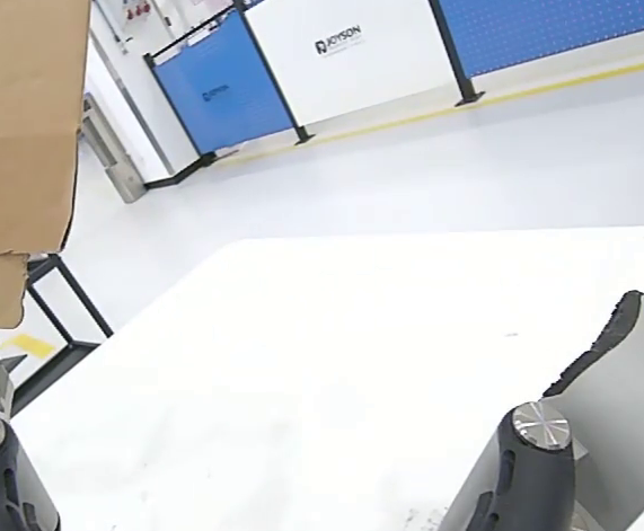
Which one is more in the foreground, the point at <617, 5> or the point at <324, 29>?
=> the point at <617, 5>
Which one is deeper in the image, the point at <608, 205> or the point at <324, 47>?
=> the point at <324, 47>
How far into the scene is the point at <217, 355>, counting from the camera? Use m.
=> about 0.59m
